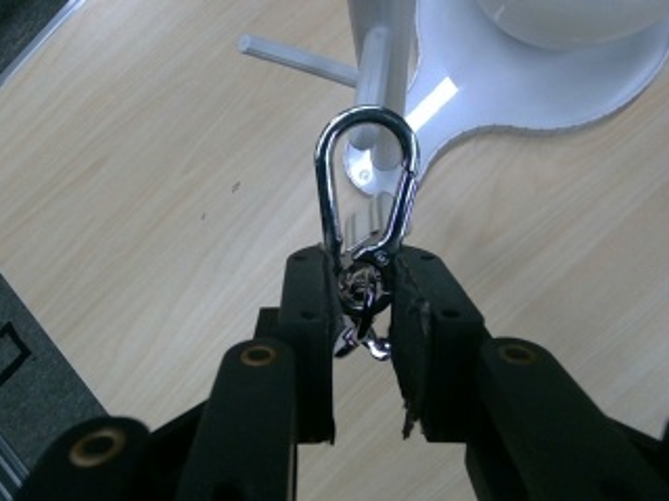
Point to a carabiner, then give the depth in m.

(x=364, y=188), 0.31 m

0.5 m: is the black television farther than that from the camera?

There isn't a black television in this view.

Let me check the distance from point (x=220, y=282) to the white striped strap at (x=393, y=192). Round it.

I'd need a view that shows the white striped strap, and this one doesn't.

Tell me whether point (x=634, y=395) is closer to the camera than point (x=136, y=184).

Yes.

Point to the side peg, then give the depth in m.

(x=300, y=59), 0.18 m

